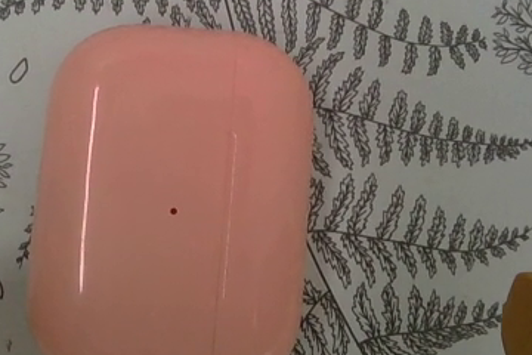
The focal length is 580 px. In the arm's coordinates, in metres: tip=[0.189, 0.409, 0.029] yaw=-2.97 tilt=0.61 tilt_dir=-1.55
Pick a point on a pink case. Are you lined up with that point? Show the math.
Pink case: at (172, 212)
Spot straight below the gripper: (235, 304)
Offset right in the image ≈ -0.011 m
Offset up in the image ≈ 0.015 m
Image right, in the arm's axes = (cos(yaw), sin(yaw)) = (cos(-2.97), sin(-2.97)) = (-0.985, -0.171)
Image up, in the arm's axes = (-sin(yaw), cos(yaw)) = (0.171, -0.985)
Move = offset right · image right + offset up · image up = -0.011 · (-0.985, -0.171) + 0.015 · (0.171, -0.985) = (0.013, -0.013) m
New position = tip + move = (0.189, 0.409) + (0.013, -0.013) = (0.202, 0.396) m
Length of the move = √(0.013² + (-0.013)²) = 0.018 m
Lined up (within 0.02 m)? 0.018 < 0.02, so yes
